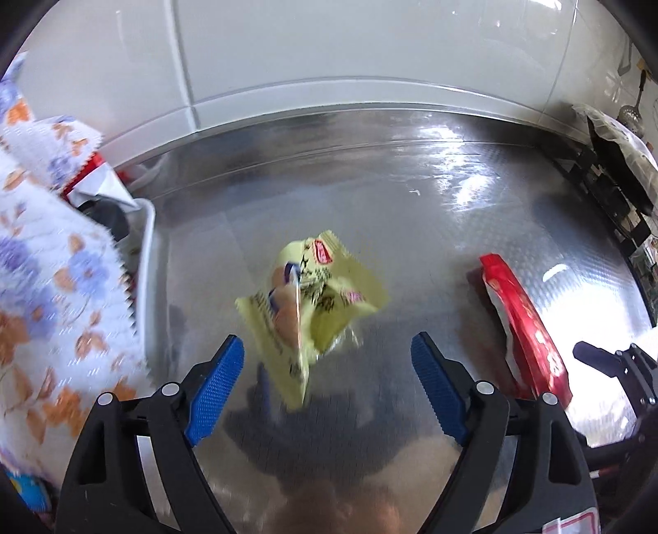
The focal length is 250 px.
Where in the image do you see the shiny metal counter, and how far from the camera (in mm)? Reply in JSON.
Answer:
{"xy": [411, 206], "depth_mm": 213}

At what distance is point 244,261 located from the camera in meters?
0.18

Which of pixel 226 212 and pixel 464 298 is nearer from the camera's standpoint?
pixel 464 298

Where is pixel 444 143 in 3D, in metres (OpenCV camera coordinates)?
(0.158, -0.170, 0.284)

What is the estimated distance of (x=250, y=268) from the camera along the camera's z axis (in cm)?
17.5

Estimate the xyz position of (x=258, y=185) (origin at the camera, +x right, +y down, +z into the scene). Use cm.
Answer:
(-6.5, -8.0, 22.3)

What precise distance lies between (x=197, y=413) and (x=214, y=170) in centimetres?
23.4

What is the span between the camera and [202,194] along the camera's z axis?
21.7cm

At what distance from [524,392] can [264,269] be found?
206mm

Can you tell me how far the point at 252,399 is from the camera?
0.13 m

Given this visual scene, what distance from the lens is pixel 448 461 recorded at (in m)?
0.11

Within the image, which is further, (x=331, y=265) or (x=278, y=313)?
(x=331, y=265)

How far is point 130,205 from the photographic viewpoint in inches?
6.41

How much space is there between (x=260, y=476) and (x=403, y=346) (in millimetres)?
118

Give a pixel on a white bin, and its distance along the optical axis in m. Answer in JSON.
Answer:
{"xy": [144, 247], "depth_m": 0.154}

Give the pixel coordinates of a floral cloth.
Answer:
(49, 263)

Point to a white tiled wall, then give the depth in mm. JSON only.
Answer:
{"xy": [329, 54], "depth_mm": 169}

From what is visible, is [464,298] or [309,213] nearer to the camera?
[464,298]

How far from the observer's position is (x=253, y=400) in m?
0.13

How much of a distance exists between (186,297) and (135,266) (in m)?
0.05

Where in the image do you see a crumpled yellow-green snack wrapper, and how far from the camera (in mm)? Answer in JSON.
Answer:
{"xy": [313, 304], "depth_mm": 125}

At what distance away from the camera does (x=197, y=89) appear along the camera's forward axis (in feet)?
0.51
